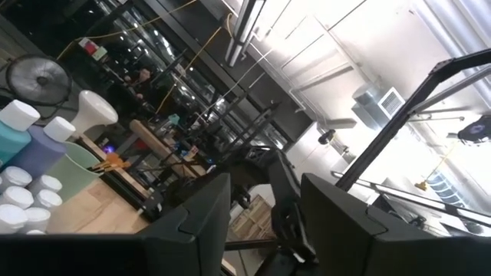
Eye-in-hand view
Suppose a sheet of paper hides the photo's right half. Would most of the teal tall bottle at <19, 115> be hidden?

No.

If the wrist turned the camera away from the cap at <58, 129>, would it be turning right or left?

Right.

